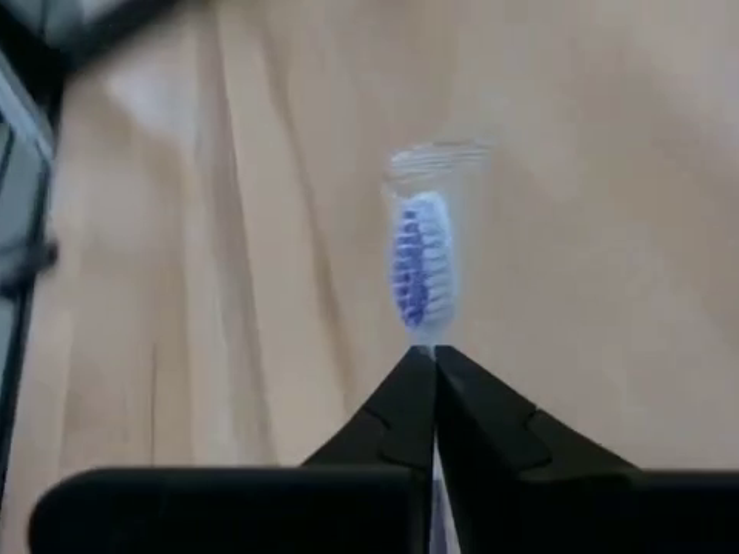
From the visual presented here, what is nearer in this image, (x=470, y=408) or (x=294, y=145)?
(x=470, y=408)

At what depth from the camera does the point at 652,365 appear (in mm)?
175

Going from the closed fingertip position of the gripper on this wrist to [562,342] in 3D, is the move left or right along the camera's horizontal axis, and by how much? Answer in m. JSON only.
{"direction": "right", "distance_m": 0.062}

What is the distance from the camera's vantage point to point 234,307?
275 mm

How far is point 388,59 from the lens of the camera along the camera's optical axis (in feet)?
1.004

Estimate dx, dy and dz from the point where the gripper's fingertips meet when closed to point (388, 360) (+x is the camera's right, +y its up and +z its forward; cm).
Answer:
(-0.5, -1.8, 11.3)

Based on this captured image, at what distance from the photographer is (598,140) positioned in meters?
0.222

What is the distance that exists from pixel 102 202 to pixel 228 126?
0.119m

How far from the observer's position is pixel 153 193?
356mm

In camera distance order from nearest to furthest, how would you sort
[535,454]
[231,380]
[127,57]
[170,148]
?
1. [535,454]
2. [231,380]
3. [170,148]
4. [127,57]

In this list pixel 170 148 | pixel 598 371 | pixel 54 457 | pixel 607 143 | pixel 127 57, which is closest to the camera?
pixel 598 371

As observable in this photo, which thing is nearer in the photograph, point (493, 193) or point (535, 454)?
point (535, 454)

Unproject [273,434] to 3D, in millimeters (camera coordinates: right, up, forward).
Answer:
(-44, -73, 231)

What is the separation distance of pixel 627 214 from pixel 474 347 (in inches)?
3.28

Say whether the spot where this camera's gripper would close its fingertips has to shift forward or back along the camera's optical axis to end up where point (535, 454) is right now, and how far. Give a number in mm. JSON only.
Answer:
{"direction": "back", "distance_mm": 49}

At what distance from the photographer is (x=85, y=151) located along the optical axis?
0.427m

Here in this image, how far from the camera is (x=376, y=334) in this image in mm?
230

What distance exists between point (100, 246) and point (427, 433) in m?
0.355

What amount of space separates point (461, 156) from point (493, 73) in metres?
0.054

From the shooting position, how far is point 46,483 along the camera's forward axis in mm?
281

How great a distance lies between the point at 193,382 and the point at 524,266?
0.589 feet

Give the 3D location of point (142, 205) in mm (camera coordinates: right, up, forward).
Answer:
(-161, 51, 356)

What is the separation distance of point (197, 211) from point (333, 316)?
0.138m

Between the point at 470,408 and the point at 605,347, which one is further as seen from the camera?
the point at 605,347

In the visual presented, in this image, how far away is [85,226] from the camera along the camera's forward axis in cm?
37.7

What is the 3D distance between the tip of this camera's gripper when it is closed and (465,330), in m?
0.107

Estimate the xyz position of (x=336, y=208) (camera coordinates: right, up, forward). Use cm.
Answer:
(-1.8, 3.7, 27.3)
